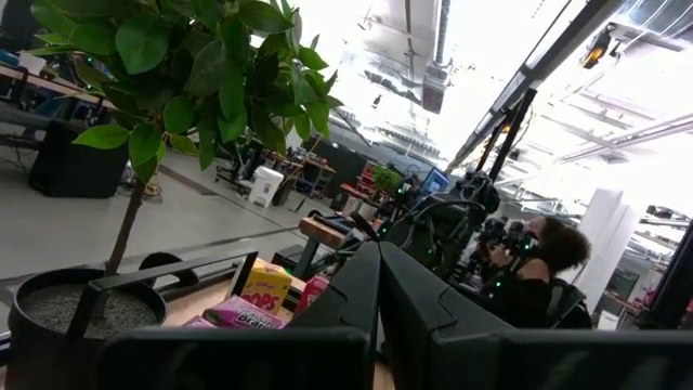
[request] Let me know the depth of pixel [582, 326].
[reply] 186.0 cm
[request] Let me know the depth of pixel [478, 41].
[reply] 356.5 cm
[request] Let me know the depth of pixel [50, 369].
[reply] 27.8 cm
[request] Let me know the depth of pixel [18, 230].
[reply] 213.9 cm
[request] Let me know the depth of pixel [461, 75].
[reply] 424.8 cm
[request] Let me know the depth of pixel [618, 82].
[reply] 294.8 cm
